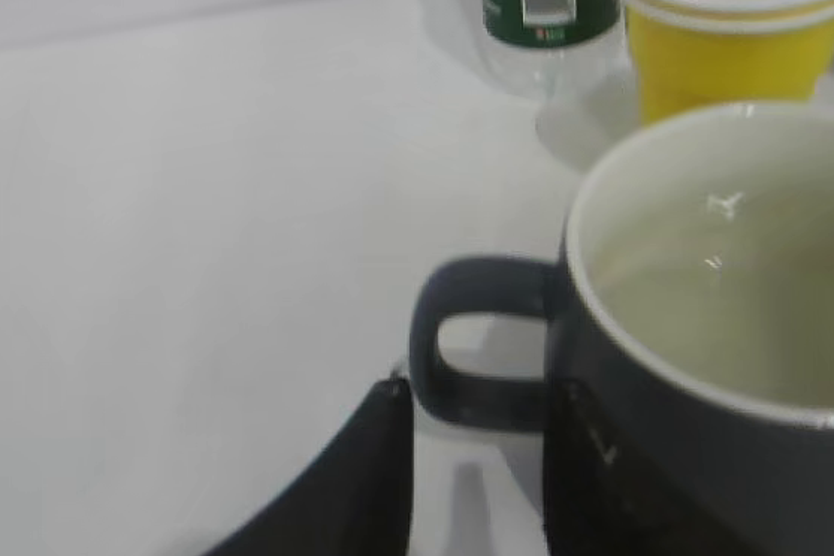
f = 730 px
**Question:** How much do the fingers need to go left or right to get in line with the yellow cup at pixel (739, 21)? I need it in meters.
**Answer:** 0.069 meters to the right

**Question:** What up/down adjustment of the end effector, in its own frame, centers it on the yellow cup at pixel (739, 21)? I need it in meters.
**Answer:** 0.059 meters up

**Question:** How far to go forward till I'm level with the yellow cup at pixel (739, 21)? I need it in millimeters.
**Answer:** 101 millimeters

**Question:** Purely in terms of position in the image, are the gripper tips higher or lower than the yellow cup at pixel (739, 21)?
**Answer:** lower

